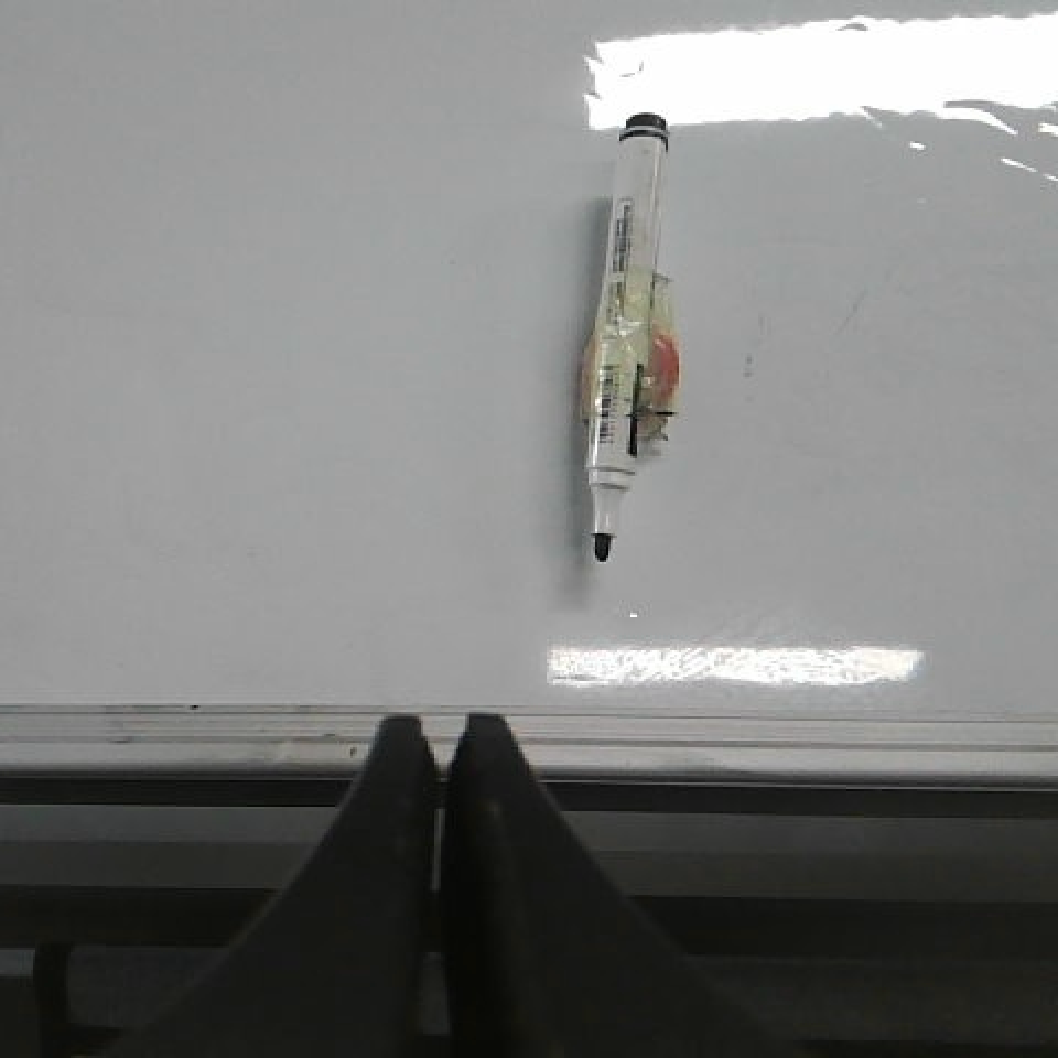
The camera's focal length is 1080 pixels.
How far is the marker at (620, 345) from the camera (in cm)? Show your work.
Actual size ≈ 14.2 cm
Edges: (599, 558), (643, 115)
Apparent size = √((643 - 599)² + (558 - 115)²) = 445 px
Distance from the camera = focal length · actual size / apparent size = 1080 · 14.2 / 445 = 34.5 cm
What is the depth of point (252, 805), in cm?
32.3
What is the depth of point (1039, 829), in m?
0.32
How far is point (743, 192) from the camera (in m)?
0.36
